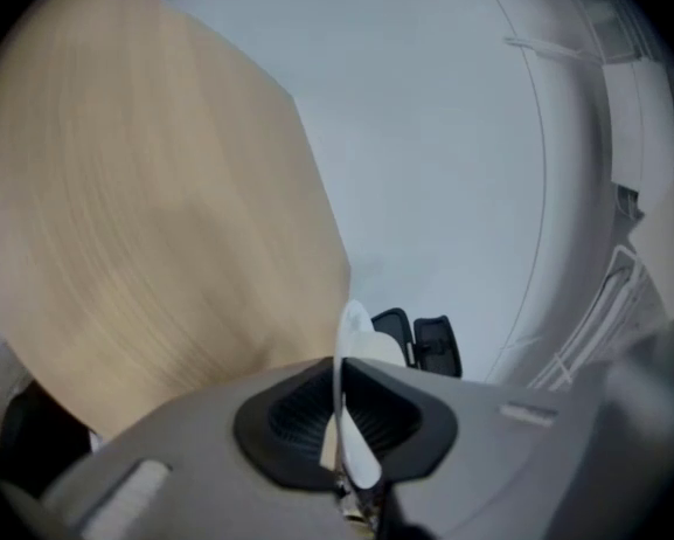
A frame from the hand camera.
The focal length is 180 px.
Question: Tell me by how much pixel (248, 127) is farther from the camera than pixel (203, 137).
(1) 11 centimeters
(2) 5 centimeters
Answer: (1) 11 centimeters

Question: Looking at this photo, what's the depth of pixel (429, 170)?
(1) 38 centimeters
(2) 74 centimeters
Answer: (2) 74 centimeters

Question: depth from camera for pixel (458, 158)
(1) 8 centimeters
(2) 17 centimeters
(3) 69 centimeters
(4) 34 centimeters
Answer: (3) 69 centimeters

